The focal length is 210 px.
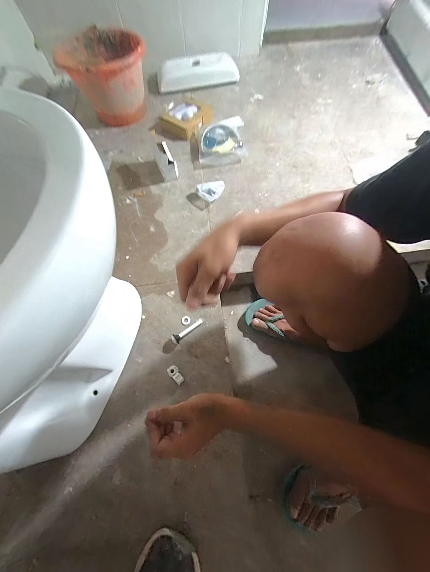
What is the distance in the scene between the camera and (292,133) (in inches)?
30.15

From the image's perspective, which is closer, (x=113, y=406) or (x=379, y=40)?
(x=113, y=406)

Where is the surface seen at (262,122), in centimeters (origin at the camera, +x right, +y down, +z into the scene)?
(18.0, -61.8, 79.3)

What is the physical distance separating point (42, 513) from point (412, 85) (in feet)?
5.65

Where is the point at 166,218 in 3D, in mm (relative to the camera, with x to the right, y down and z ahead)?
(-148, -207, 645)

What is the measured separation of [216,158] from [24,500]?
0.98 metres

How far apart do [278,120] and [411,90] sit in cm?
57.7

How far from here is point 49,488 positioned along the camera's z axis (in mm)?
410

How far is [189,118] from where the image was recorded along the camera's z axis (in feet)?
2.58

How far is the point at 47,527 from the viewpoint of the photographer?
0.39 meters

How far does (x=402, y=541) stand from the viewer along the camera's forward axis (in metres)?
0.43

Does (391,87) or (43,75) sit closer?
(391,87)

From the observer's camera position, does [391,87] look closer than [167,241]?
No

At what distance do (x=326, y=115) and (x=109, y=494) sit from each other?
130.3cm

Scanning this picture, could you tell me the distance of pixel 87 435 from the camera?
0.43 metres

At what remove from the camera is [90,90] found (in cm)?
68.9

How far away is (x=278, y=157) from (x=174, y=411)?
0.81 metres

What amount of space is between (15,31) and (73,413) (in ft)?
4.77

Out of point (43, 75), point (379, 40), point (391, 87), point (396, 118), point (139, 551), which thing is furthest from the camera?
point (379, 40)

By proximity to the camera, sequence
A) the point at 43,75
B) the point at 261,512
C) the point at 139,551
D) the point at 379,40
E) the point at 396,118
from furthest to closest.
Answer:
the point at 379,40 > the point at 43,75 > the point at 396,118 > the point at 261,512 > the point at 139,551

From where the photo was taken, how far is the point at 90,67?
0.62 metres

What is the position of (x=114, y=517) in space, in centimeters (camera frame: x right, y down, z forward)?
(-18.5, 42.9, 38.8)

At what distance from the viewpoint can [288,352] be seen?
1.893 feet
